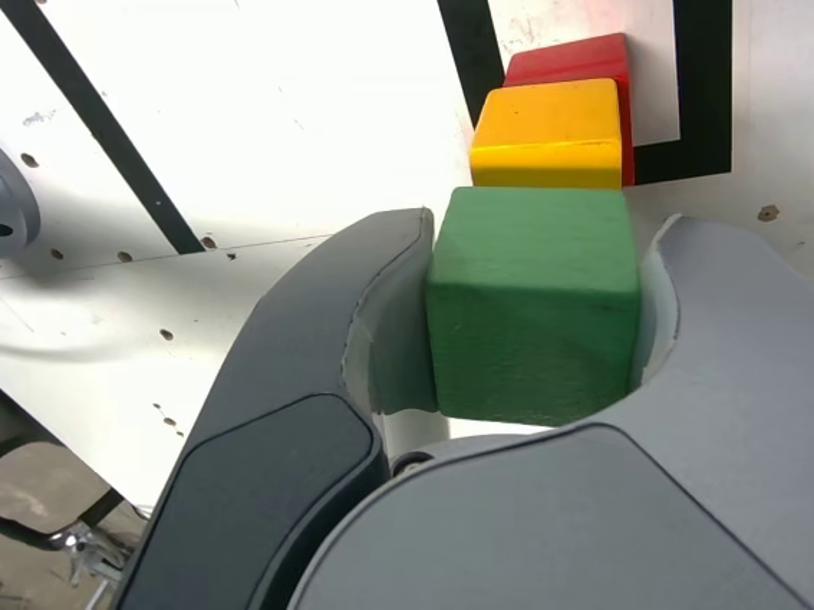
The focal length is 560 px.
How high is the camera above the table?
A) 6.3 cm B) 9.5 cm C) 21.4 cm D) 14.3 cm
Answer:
C
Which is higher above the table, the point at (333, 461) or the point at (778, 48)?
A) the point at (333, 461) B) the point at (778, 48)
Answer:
A
